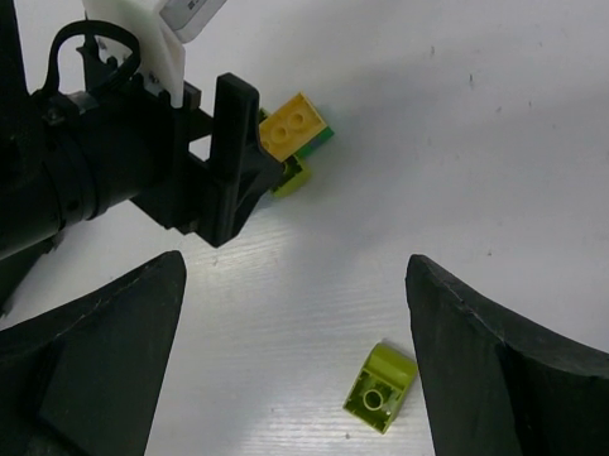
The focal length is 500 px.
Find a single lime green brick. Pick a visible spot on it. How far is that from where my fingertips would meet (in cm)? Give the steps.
Where the fingertips would meet: at (293, 266), depth ~ 14.9 cm
Single lime green brick: at (379, 387), depth ~ 33.3 cm
Forward = object depth - fingertip depth = 33.3 - 14.9 = 18.4 cm
Right of the fingertips ~ 5.2 cm
Down from the fingertips ~ 10.4 cm
Distance = sqrt(forward**2 + right**2 + down**2) = sqrt(18.4**2 + 5.2**2 + 10.4**2) = 21.8 cm
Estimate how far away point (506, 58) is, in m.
0.34
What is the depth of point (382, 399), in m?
0.33
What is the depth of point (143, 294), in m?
0.12
